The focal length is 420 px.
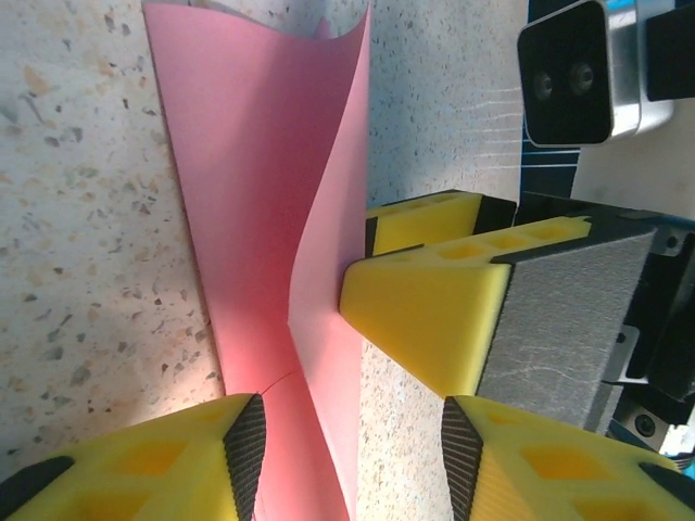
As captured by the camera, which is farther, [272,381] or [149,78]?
[272,381]

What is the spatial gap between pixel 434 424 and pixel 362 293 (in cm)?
22.5

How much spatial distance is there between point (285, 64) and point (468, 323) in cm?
8.9

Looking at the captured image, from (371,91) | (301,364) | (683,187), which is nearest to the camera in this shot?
(301,364)

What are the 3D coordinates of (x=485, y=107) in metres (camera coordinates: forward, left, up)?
(0.360, -0.118, 0.130)

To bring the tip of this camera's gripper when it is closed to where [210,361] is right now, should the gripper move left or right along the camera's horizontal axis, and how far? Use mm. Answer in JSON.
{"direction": "left", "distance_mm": 37}

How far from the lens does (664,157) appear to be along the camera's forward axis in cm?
12.4

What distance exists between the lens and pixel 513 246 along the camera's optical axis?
3.91 inches

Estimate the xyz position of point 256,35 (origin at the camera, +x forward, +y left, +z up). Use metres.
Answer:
(0.114, 0.025, 0.061)

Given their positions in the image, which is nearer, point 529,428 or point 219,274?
point 529,428

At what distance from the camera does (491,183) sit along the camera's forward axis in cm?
40.2

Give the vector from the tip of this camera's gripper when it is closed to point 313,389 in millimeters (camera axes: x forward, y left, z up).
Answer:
(13, 10, 2)

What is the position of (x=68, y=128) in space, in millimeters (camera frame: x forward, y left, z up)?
(75, 50, 24)

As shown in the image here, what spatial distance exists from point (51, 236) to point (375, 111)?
0.137 meters

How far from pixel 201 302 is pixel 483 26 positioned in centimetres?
33.1

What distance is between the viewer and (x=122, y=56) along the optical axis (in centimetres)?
8.3

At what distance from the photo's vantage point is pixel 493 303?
0.291 ft

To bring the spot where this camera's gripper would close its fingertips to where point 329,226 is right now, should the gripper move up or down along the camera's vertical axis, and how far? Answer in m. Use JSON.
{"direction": "up", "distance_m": 0.043}

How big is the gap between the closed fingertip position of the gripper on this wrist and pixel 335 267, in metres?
0.036

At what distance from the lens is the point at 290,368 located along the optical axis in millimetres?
133

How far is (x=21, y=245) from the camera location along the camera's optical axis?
0.230ft

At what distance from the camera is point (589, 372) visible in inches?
3.99

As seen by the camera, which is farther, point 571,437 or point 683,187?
point 683,187

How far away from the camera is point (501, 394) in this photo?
0.096m

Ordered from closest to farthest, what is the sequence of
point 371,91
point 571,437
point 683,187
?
point 571,437 < point 683,187 < point 371,91

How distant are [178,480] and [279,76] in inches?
4.11

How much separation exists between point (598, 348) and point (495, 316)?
0.103 feet
